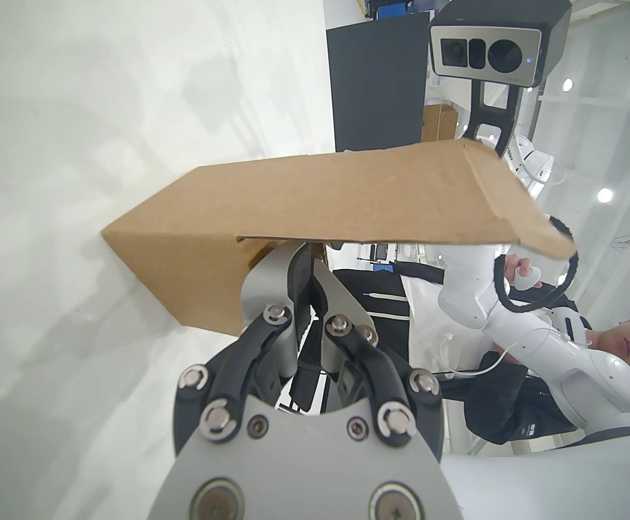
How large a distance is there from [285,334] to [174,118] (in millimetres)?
151

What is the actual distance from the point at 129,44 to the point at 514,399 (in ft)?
2.914

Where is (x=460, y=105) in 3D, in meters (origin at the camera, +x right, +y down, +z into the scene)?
(0.604, -0.624, 0.883)

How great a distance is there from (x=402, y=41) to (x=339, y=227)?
3.466ft

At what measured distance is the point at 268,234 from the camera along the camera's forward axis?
0.291ft

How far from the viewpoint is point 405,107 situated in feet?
2.840

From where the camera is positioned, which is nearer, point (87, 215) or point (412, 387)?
point (412, 387)

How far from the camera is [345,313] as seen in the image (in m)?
0.099

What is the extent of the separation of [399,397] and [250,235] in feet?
0.237

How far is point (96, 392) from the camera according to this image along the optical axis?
4.34 inches

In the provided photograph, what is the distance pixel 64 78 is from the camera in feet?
0.290

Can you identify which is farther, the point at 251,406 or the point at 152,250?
the point at 152,250

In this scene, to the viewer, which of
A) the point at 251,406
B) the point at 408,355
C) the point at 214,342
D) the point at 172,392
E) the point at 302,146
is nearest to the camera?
the point at 251,406

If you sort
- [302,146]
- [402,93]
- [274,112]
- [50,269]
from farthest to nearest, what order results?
[402,93] → [302,146] → [274,112] → [50,269]

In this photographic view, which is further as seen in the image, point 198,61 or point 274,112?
point 274,112

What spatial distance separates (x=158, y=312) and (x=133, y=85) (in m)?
0.128

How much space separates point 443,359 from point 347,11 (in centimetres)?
472.8

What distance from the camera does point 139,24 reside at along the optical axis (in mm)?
114

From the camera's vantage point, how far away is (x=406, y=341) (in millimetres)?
666

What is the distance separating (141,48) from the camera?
0.118 meters

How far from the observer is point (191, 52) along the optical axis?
0.149 meters

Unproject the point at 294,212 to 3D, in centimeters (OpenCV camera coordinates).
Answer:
(-0.5, -2.1, 9.7)

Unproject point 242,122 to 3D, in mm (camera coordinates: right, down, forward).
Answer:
(-58, -127, 208)
